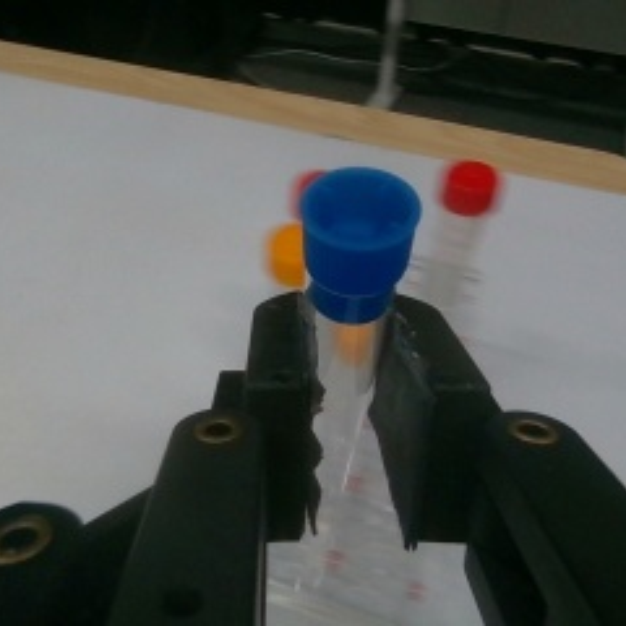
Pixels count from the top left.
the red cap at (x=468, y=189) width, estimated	2 cm
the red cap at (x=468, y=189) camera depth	19 cm
